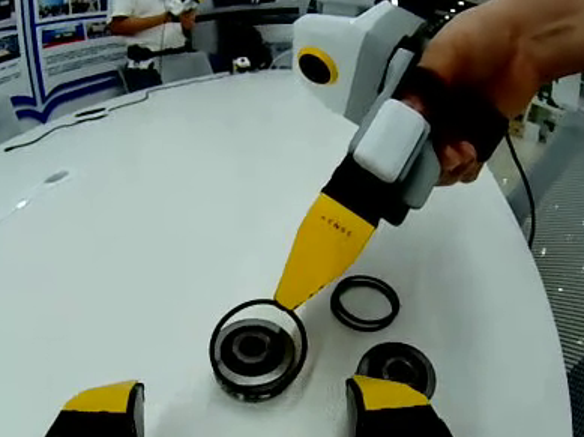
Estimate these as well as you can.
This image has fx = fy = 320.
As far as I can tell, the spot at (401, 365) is 137 mm from the camera.
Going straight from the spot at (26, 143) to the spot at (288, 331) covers 814 mm.
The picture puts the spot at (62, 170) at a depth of 394 mm.
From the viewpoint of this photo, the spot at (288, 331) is 178 mm away.
